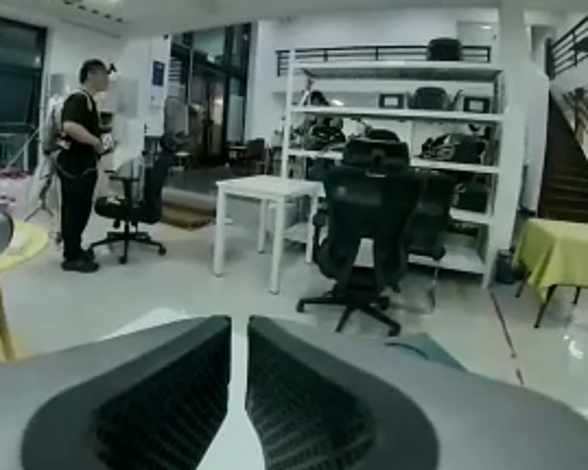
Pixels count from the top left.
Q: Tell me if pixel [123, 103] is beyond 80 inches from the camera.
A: Yes.
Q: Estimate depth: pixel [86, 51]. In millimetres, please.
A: 3711 millimetres.
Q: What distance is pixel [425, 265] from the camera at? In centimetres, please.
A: 323.0 centimetres.
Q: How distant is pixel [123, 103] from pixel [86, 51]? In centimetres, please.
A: 98.4 centimetres.
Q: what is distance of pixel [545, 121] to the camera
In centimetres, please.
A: 403.0 centimetres.
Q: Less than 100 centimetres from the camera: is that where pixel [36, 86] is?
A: No.
